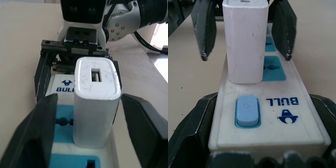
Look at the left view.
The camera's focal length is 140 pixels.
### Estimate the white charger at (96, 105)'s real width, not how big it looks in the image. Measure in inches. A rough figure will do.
1 in

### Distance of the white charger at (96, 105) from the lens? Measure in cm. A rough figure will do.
8 cm

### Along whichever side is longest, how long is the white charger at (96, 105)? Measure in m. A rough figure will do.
0.07 m

